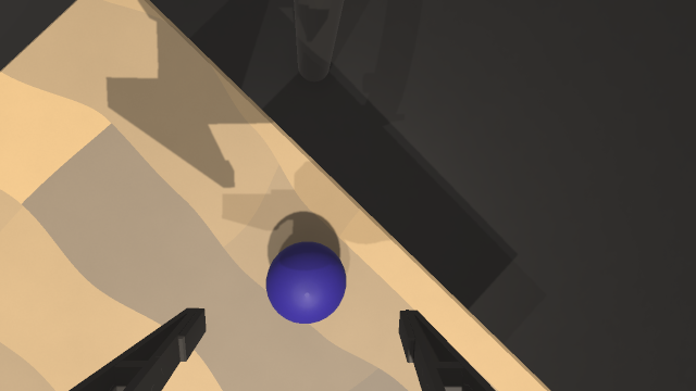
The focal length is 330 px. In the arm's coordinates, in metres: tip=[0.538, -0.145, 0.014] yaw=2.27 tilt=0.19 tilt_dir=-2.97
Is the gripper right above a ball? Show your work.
Ball: pixel (306, 282)
Where the gripper would land: (303, 279)
Gap right in the image ≈ 0.001 m
Gap up in the image ≈ -0.002 m
Image right, in the arm's axes = (cos(yaw), sin(yaw)) = (cos(2.27), sin(2.27)) = (-0.644, 0.765)
Image up, in the arm's axes = (-sin(yaw), cos(yaw)) = (-0.765, -0.644)
Move = gap right × image right + gap up × image up = 0.001 × (-0.644, 0.765) + (-0.002) × (-0.765, -0.644) = (0.001, 0.002) m
Goal = tip + move = (0.538, -0.145) + (0.001, 0.002) = (0.539, -0.143) m
Length of the move = √(0.001² + 0.002²) = 0.002 m
Lined up (within 0.02 m)? 0.002 < 0.02, so yes
